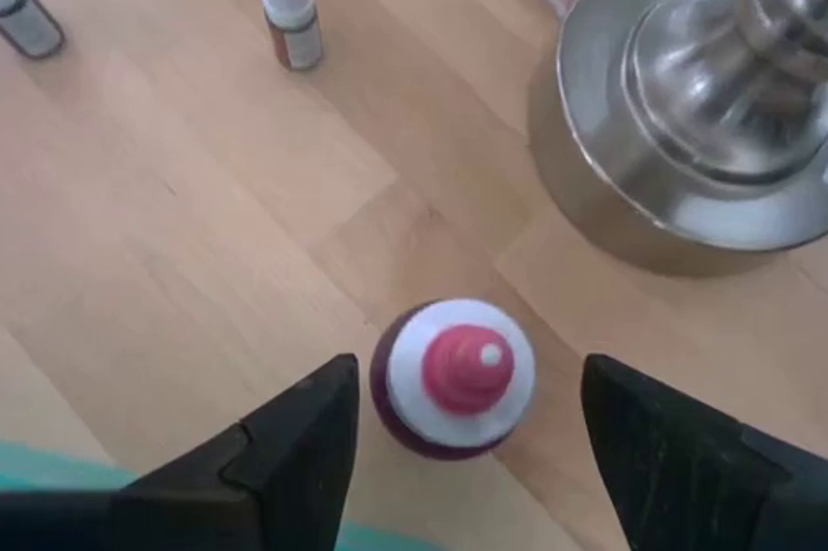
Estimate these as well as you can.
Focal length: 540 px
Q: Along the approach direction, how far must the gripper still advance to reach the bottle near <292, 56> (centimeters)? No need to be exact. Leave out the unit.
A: 13
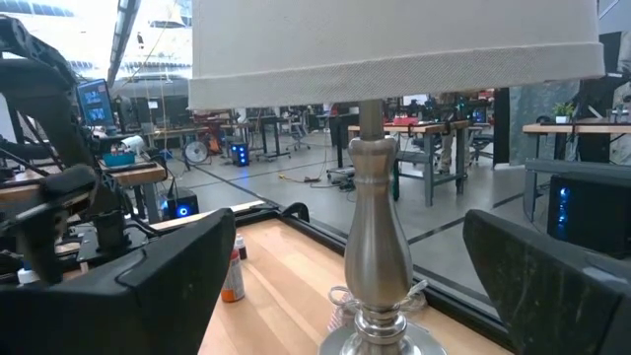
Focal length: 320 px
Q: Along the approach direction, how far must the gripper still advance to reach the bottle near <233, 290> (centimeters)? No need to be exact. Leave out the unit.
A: 29
